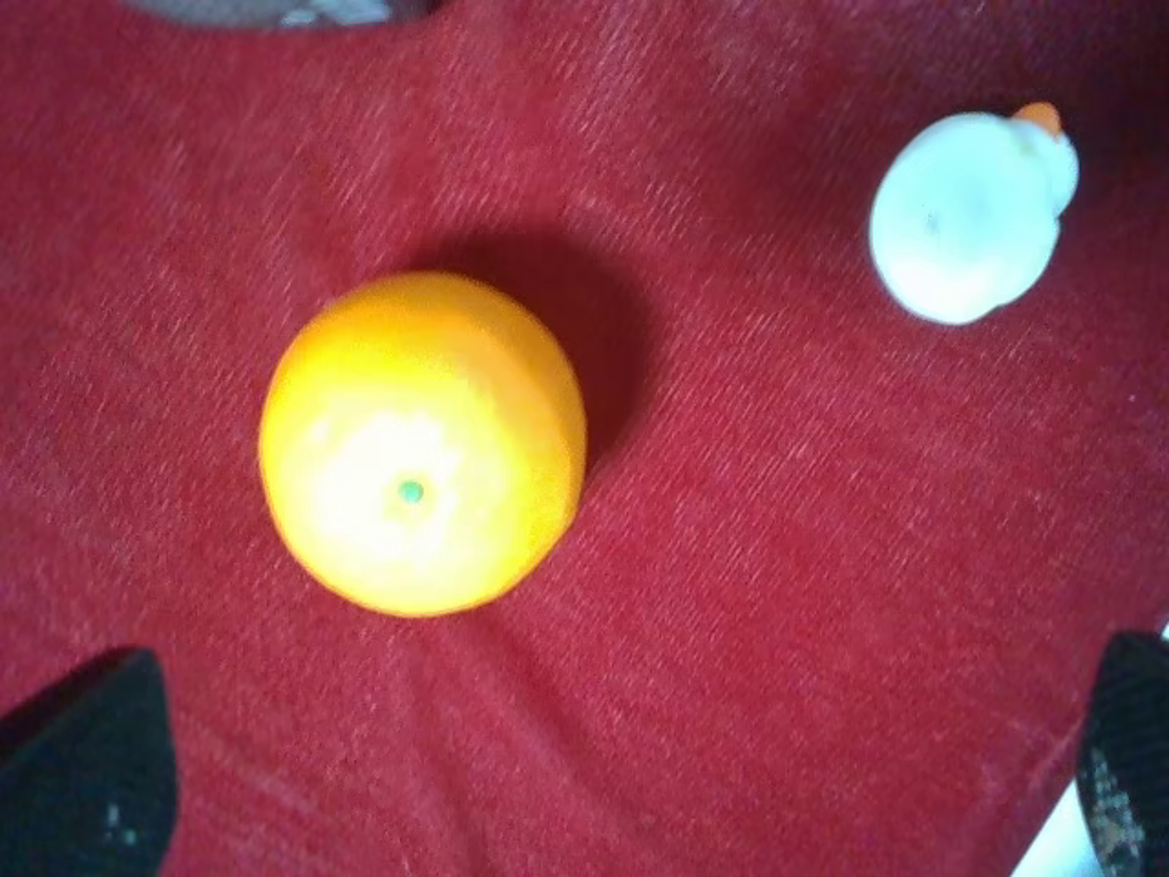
Question: Grasp planning: width of the orange located at (424, 444) in cm? Digits only.
Answer: 7.3

Question: Does the mushroom toy located at (968, 218) stretch wider than 2 cm?
Answer: yes

Question: In three-dimensional space, how far apart are the mushroom toy located at (968, 218) and the orange located at (424, 444) in cm? Digits only.
Answer: 13.8

